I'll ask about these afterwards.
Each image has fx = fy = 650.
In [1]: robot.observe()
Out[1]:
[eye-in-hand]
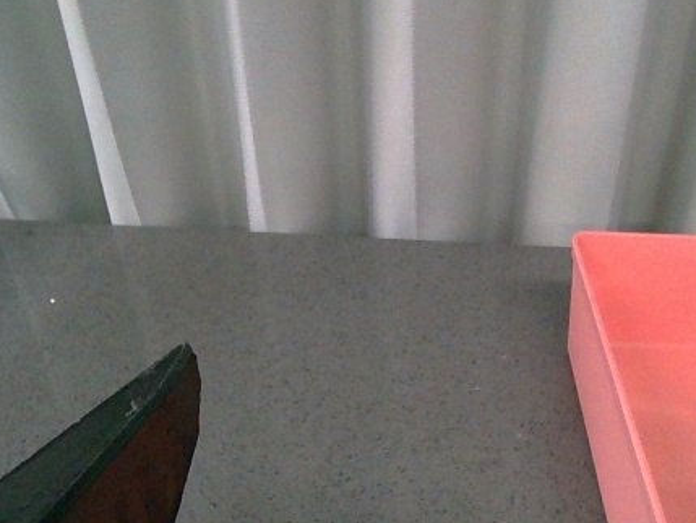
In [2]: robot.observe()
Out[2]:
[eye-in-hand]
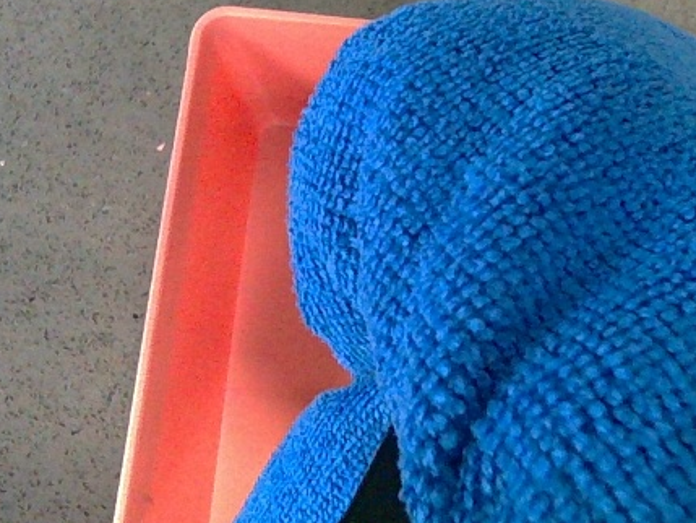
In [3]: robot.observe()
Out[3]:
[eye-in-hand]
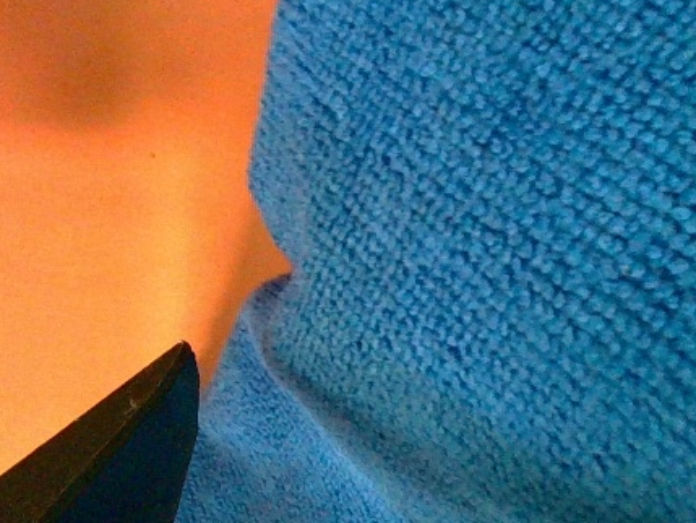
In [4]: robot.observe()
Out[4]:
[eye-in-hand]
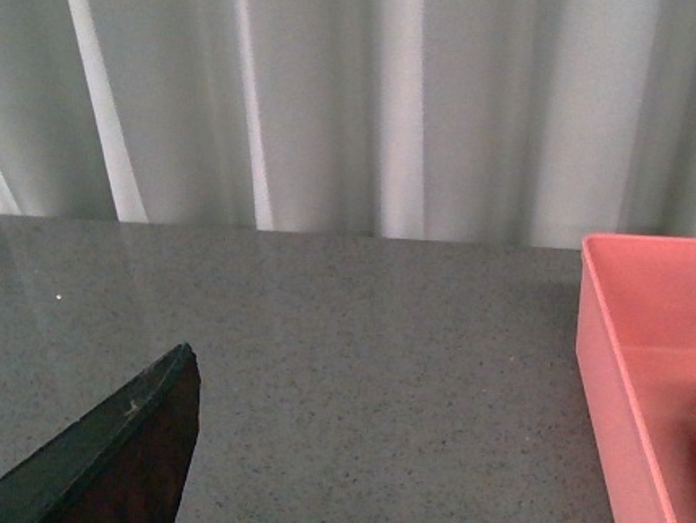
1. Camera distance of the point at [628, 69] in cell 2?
~7.8 centimeters
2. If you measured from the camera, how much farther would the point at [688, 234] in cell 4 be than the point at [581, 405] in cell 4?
~18.0 centimeters
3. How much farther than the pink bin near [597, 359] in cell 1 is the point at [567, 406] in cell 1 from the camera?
~7.1 centimeters
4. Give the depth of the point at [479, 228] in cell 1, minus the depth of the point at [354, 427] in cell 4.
22.3 centimeters
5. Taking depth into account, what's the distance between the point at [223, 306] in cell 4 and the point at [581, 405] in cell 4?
~32.2 centimeters
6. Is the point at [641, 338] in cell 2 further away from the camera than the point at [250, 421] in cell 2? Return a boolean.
False
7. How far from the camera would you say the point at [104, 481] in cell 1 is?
~7.9 centimeters
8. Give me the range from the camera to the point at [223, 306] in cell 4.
~60.3 centimeters
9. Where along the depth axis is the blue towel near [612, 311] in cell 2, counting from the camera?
~6.5 centimeters
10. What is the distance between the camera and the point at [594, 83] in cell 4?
~56.8 centimeters
